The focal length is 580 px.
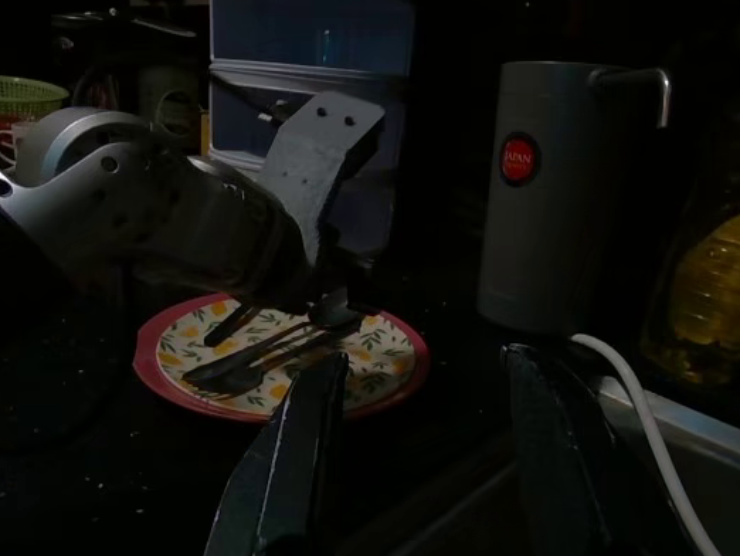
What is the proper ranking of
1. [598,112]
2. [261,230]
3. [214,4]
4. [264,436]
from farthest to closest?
1. [214,4]
2. [598,112]
3. [261,230]
4. [264,436]

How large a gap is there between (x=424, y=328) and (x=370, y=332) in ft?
0.212

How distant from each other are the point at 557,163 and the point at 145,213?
355 millimetres

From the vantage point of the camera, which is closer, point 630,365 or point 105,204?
point 105,204

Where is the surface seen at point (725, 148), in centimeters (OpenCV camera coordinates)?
(27.8, -10.2, 44.1)

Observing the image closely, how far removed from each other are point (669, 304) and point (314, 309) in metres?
0.328

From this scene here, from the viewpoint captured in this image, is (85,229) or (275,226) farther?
(275,226)

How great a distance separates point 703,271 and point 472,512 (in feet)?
0.954

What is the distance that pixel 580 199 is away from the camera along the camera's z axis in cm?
48.5

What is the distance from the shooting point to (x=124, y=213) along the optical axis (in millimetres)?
233

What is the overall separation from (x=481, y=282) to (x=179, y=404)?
31.9 centimetres

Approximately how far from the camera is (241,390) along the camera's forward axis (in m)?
0.395

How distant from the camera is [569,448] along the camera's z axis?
0.079 meters

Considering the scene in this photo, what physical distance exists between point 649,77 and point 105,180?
0.341m

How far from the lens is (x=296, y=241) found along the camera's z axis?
31.9cm

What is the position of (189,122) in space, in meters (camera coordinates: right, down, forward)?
(-0.275, -0.237, 0.875)

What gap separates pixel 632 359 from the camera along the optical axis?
1.680 ft

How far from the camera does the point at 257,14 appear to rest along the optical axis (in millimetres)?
607

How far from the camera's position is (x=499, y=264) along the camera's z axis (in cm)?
53.1

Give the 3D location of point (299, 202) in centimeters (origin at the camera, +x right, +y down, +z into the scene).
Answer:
(-4.1, -4.5, 33.5)

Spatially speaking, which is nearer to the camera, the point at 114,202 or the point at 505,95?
the point at 114,202

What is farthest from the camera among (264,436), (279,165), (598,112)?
(598,112)

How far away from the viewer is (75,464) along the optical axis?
310mm
